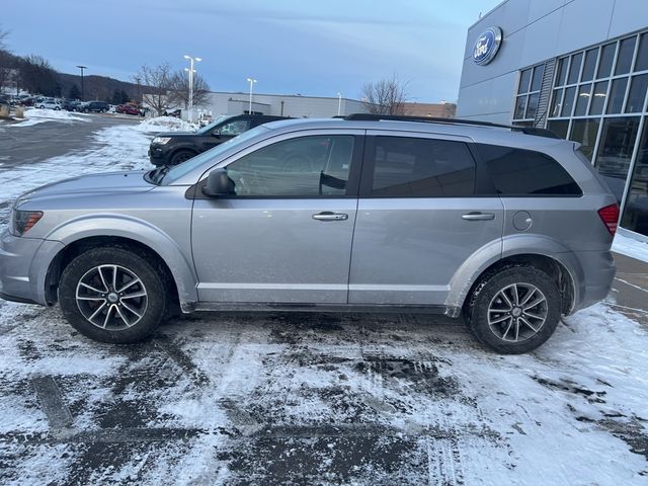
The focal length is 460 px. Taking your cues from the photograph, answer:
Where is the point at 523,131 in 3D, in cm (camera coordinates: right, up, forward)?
(181, 101, 420)

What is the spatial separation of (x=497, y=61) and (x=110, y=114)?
2370 inches

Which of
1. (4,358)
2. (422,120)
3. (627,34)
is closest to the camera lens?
(4,358)

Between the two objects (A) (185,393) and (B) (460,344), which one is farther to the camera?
(B) (460,344)

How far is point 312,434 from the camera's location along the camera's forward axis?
9.39 ft

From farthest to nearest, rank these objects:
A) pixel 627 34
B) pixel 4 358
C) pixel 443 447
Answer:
1. pixel 627 34
2. pixel 4 358
3. pixel 443 447

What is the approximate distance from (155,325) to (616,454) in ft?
11.0

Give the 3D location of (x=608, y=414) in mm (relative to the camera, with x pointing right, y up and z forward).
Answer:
(1980, -1196, 3225)

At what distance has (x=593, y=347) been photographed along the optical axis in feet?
13.9

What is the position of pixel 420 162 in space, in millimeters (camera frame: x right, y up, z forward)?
(803, 668, 3842)

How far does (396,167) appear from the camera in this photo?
12.5ft

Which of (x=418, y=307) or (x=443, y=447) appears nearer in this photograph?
(x=443, y=447)

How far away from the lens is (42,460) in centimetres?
253

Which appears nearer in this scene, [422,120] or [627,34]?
[422,120]

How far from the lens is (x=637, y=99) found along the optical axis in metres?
9.34

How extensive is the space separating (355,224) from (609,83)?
971 centimetres

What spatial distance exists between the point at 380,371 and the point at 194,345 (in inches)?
60.6

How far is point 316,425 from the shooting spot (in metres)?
2.95

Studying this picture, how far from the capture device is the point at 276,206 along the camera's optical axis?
12.0 ft

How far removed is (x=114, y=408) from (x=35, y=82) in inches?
3676

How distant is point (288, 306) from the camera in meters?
3.85

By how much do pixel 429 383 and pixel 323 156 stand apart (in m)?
1.96

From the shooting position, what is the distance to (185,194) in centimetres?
367
